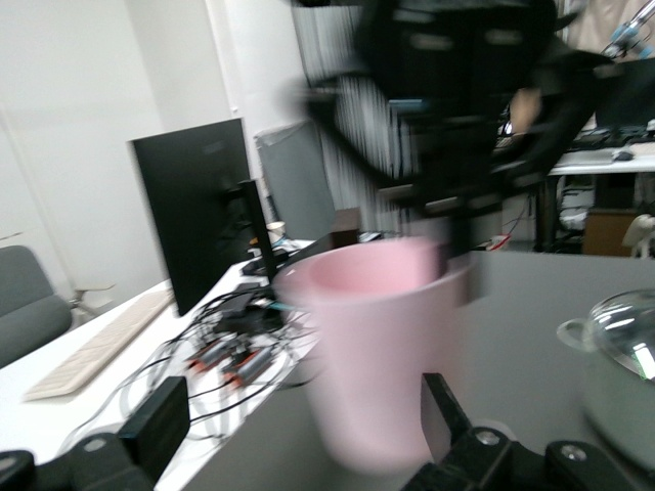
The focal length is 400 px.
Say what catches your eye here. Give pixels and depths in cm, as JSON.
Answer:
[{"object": "pink cup", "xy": [384, 338], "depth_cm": 18.0}]

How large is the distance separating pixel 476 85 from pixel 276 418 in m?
0.600

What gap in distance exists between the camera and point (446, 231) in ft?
0.668

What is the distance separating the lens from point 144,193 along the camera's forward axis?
63.5cm

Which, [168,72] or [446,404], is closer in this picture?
[446,404]

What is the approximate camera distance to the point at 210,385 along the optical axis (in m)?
0.757

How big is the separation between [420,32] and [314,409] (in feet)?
1.958

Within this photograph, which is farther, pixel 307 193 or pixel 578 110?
pixel 307 193

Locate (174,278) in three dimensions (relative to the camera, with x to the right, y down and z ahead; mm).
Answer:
(-278, 52, 703)

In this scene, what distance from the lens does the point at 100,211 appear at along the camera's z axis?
2.192 m

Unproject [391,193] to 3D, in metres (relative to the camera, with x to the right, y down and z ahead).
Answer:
(0.030, -0.028, 0.199)

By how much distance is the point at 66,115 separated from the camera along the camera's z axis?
203.1cm

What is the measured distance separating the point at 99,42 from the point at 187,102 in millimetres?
530

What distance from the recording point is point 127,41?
7.405 feet

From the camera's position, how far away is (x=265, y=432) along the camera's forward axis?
2.040 ft

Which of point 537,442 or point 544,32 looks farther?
point 537,442

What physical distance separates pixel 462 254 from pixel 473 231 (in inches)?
0.50

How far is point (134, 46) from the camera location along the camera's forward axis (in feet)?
7.522
